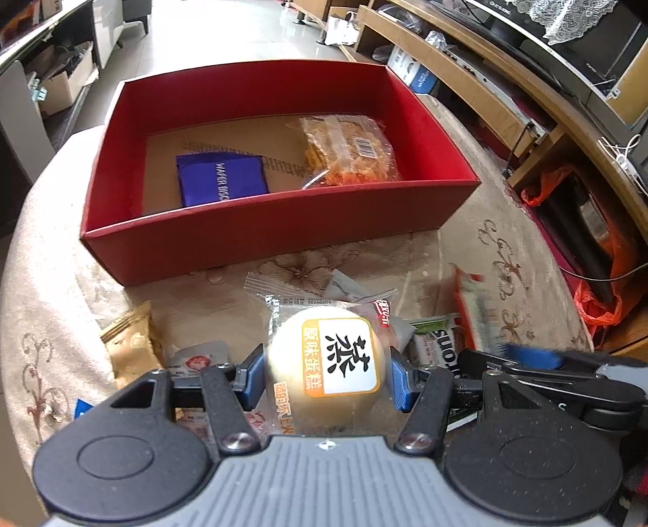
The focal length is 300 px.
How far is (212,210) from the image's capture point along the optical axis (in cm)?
14.5

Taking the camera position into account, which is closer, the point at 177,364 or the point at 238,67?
the point at 177,364

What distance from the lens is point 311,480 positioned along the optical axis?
0.048 meters

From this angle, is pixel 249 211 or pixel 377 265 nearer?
pixel 249 211

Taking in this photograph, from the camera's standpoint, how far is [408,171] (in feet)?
0.920

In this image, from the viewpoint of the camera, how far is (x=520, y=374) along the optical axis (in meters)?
0.136

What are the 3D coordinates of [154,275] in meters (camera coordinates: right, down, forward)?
(-0.117, -0.004, 0.181)

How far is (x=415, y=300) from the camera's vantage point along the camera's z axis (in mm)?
229

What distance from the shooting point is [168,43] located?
2.865ft

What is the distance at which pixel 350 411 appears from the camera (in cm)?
11.5

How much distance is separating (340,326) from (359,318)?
0.033 feet

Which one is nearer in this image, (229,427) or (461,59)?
(229,427)

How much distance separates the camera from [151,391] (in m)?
0.079

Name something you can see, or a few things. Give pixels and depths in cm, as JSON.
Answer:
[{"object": "red box", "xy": [259, 239], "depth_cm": 18.9}, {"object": "steamed cake packet", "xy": [324, 361], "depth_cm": 11.6}, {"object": "tabletop", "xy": [466, 251], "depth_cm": 26.3}]

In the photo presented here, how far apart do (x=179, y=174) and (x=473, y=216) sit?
28.4 cm

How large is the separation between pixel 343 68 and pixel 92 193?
25.9 cm

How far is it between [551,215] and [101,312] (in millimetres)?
712

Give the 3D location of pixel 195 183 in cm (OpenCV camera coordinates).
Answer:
(-10.2, -7.6, 21.2)
